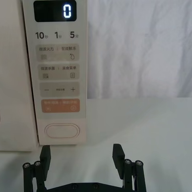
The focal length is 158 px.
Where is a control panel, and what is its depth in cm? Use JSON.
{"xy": [60, 72], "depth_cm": 22.5}
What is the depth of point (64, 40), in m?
0.209
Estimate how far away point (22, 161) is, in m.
0.256
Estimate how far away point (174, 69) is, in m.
0.532
